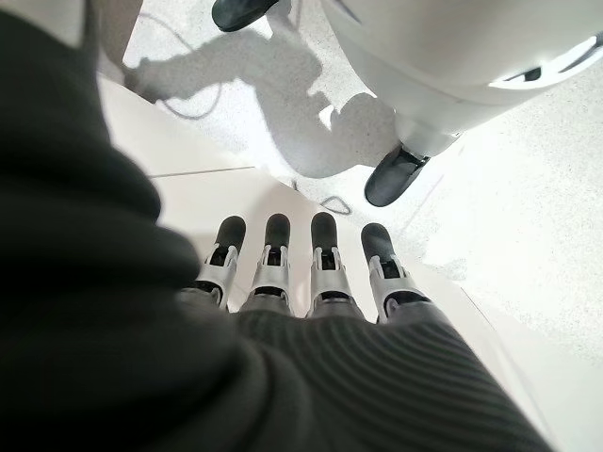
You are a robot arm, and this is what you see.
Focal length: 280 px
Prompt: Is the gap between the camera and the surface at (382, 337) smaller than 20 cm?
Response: yes

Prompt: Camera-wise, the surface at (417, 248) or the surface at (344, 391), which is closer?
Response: the surface at (344, 391)

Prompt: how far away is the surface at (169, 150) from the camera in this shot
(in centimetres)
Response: 34.5 cm

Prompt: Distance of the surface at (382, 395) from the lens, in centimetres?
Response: 5.1 cm

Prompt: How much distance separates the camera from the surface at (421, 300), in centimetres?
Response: 8.5 cm

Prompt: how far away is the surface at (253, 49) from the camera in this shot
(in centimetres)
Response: 52.6 cm

